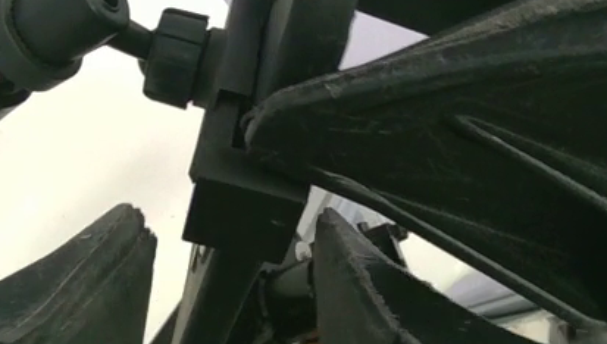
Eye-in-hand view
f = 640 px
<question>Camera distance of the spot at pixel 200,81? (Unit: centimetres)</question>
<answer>15.4 centimetres</answer>
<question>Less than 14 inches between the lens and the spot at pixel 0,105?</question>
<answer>yes</answer>
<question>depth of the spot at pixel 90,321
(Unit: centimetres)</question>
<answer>9.6 centimetres</answer>
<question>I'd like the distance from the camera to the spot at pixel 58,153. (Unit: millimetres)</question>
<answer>447 millimetres</answer>
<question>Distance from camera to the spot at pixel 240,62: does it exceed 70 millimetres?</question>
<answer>yes</answer>
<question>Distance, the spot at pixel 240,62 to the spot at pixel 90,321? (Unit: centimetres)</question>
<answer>7.0 centimetres</answer>
